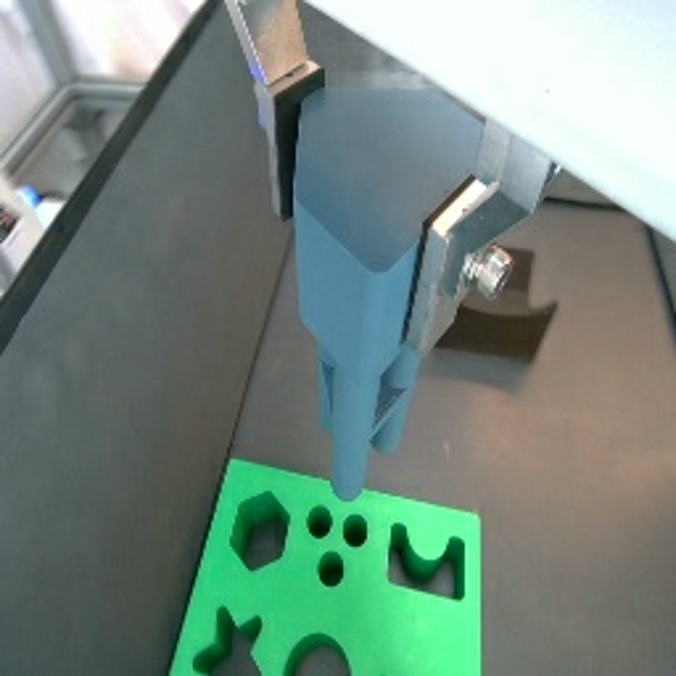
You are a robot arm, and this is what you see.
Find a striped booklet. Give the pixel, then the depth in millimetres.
not in view
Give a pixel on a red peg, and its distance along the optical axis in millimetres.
red peg not visible
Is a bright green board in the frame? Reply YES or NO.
YES
